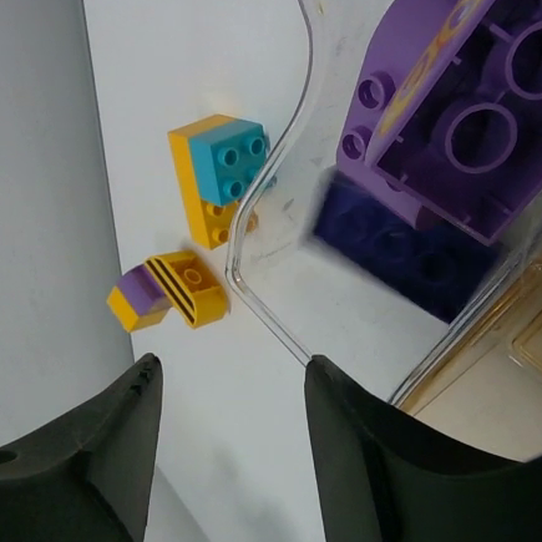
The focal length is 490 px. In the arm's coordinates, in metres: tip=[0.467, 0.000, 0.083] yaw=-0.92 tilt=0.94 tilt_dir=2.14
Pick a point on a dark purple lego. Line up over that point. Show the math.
Dark purple lego: pixel (510, 89)
Going straight down, the gripper lands at: (425, 249)
Gap right in the image ≈ 0.031 m
Gap up in the image ≈ 0.083 m
Image right, in the arm's axes = (cos(yaw), sin(yaw)) = (cos(-0.92), sin(-0.92)) = (0.606, -0.796)
Image up, in the arm's axes = (-sin(yaw), cos(yaw)) = (0.796, 0.606)
Move = gap right × image right + gap up × image up = 0.031 × (0.606, -0.796) + 0.083 × (0.796, 0.606) = (0.085, 0.026) m
Goal = tip + move = (0.467, 0.000) + (0.085, 0.026) = (0.552, 0.026) m
Length of the move = √(0.085² + 0.026²) = 0.089 m
Already lined up (within 0.02 m)? 0.089 ≥ 0.02, so no
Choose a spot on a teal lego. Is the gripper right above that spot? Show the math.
Teal lego: pixel (229, 153)
Going straight down, the gripper lands at: (425, 249)
Gap right in the image ≈ -0.094 m
Gap up in the image ≈ 0.007 m
Image right, in the arm's axes = (cos(yaw), sin(yaw)) = (cos(-0.92), sin(-0.92)) = (0.606, -0.796)
Image up, in the arm's axes = (-sin(yaw), cos(yaw)) = (0.796, 0.606)
Move = gap right × image right + gap up × image up = -0.094 × (0.606, -0.796) + 0.007 × (0.796, 0.606) = (-0.051, 0.079) m
Goal = tip + move = (0.467, 0.000) + (-0.051, 0.079) = (0.416, 0.079) m
Length of the move = √((-0.051)² + 0.079²) = 0.094 m
Lined up (within 0.02 m)? 0.094 ≥ 0.02, so no
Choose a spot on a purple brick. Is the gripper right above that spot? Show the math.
Purple brick: pixel (138, 285)
Going straight down, the gripper lands at: (425, 249)
Gap right in the image ≈ -0.167 m
Gap up in the image ≈ -0.118 m
Image right, in the arm's axes = (cos(yaw), sin(yaw)) = (cos(-0.92), sin(-0.92)) = (0.606, -0.796)
Image up, in the arm's axes = (-sin(yaw), cos(yaw)) = (0.796, 0.606)
Move = gap right × image right + gap up × image up = -0.167 × (0.606, -0.796) + (-0.118) × (0.796, 0.606) = (-0.195, 0.061) m
Goal = tip + move = (0.467, 0.000) + (-0.195, 0.061) = (0.272, 0.061) m
Length of the move = √((-0.195)² + 0.061²) = 0.204 m
Lined up (within 0.02 m)? 0.204 ≥ 0.02, so no
